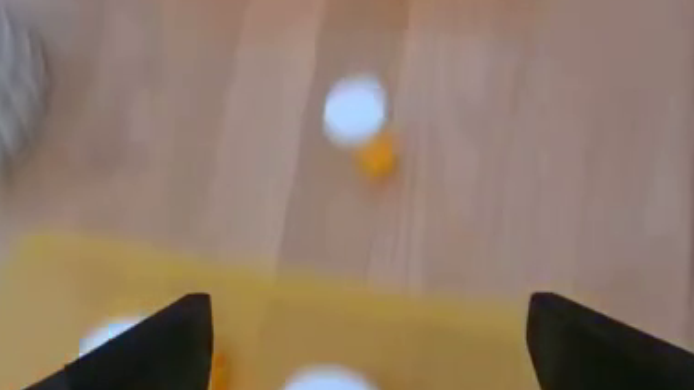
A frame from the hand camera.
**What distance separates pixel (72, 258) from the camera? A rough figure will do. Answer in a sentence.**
The distance between the lens and pixel (72, 258) is 0.33m.

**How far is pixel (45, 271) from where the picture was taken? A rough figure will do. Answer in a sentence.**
The range from the camera to pixel (45, 271) is 0.33m.

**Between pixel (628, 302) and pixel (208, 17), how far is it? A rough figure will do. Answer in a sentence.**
Pixel (208, 17) and pixel (628, 302) are 0.27m apart.

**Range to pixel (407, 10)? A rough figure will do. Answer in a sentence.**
The camera sees pixel (407, 10) at a depth of 0.33m.

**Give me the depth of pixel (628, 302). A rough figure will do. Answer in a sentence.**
Looking through the camera, pixel (628, 302) is about 0.26m away.

